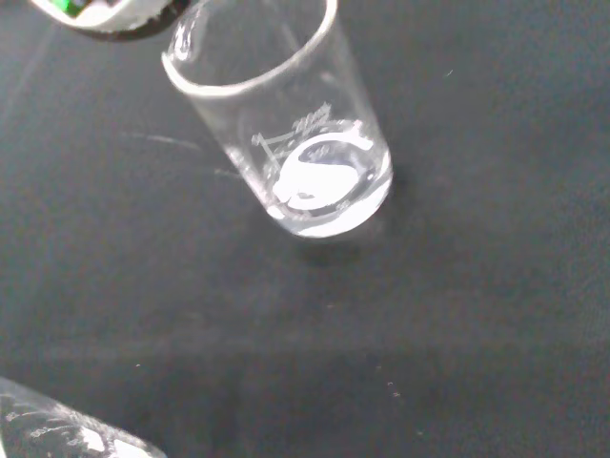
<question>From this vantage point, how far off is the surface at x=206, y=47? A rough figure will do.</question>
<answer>The surface at x=206, y=47 lies at roughly 25 centimeters from the camera.</answer>
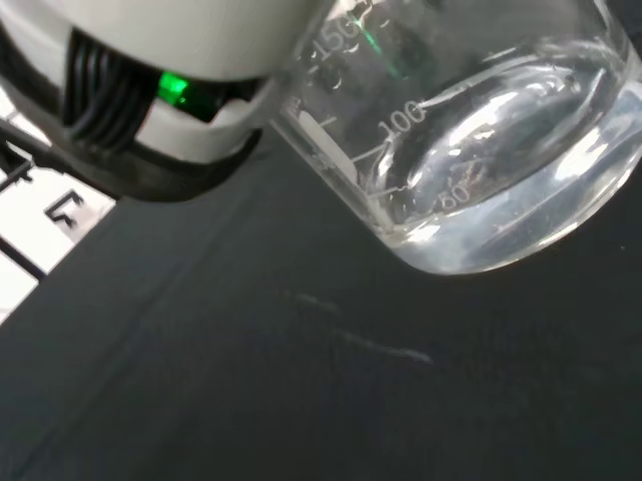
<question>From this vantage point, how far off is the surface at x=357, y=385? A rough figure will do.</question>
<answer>The surface at x=357, y=385 lies at roughly 29 centimeters from the camera.</answer>
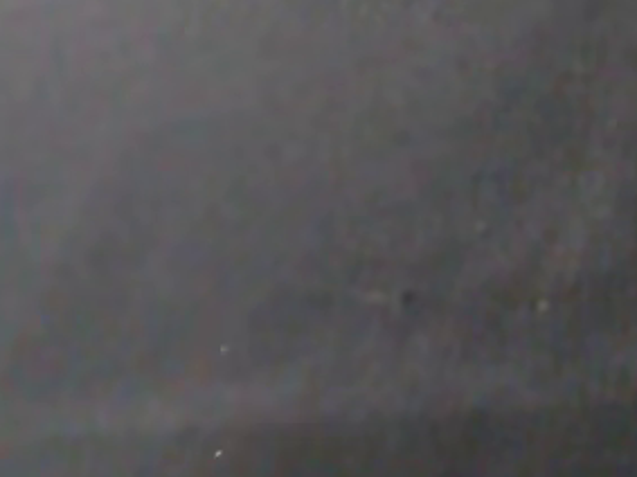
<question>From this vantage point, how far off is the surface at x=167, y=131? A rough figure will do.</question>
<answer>The surface at x=167, y=131 lies at roughly 28 centimeters from the camera.</answer>
